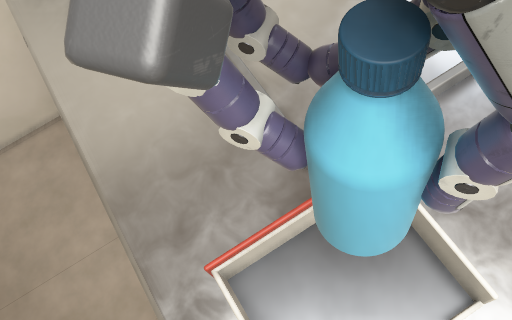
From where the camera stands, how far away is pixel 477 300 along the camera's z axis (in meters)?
0.587

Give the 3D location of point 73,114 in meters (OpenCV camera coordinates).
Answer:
(-0.332, -0.083, 0.830)

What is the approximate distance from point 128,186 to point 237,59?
0.285 m

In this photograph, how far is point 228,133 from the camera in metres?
0.256

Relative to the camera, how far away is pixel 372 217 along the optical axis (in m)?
0.250

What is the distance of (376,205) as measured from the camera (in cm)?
23.4

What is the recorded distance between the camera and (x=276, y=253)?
26.21 inches

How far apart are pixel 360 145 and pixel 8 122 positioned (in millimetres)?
1877

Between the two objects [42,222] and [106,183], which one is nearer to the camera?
[106,183]

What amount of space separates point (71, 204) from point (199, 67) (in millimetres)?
1784

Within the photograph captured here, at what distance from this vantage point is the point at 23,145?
6.092 ft

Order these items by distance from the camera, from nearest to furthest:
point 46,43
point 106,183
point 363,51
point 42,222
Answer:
point 363,51, point 106,183, point 46,43, point 42,222

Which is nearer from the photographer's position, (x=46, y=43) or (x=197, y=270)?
(x=197, y=270)

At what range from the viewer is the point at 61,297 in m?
1.570

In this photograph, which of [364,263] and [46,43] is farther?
[46,43]

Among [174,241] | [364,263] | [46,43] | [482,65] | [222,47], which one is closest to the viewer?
[222,47]

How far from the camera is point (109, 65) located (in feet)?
0.221

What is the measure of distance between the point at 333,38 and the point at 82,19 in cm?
79.7

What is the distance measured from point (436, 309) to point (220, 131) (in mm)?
485

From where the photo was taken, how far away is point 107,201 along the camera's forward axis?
2.455ft

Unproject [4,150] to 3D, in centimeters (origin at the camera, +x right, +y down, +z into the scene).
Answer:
(-102.5, -3.9, 186.0)

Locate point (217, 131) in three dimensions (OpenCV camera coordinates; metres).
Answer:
(-0.065, -0.048, 0.774)

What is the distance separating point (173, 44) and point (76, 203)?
1.784 meters
